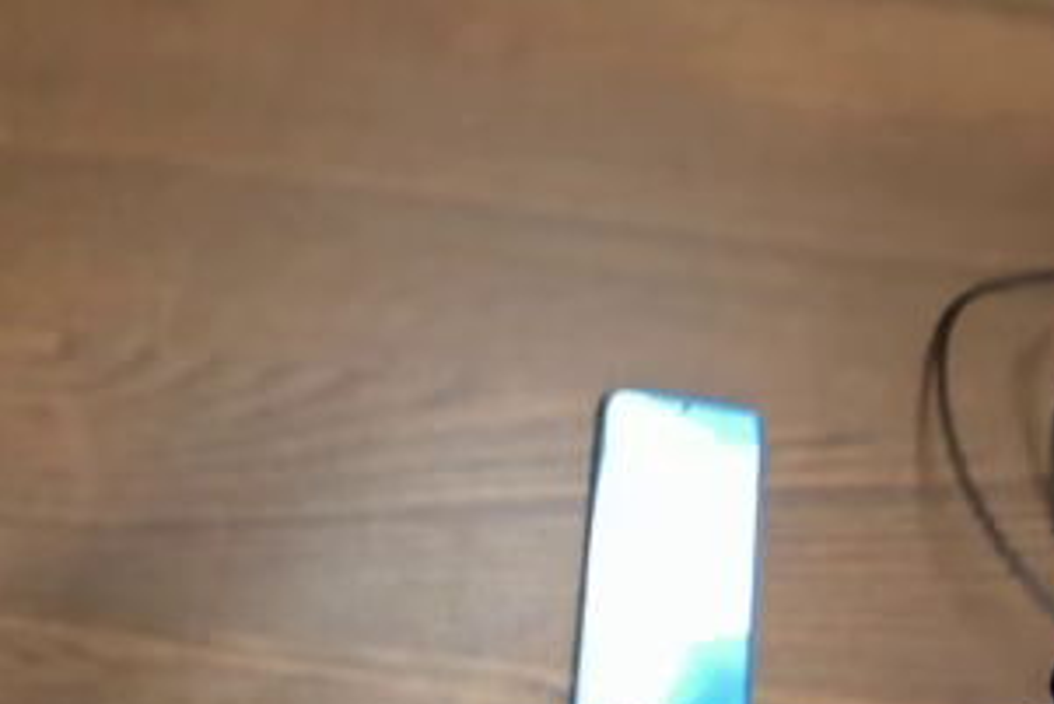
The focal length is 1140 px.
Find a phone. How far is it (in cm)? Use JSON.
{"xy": [670, 562], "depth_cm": 50.2}
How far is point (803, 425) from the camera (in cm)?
53.8
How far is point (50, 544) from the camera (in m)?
0.477
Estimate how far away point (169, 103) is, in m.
0.546
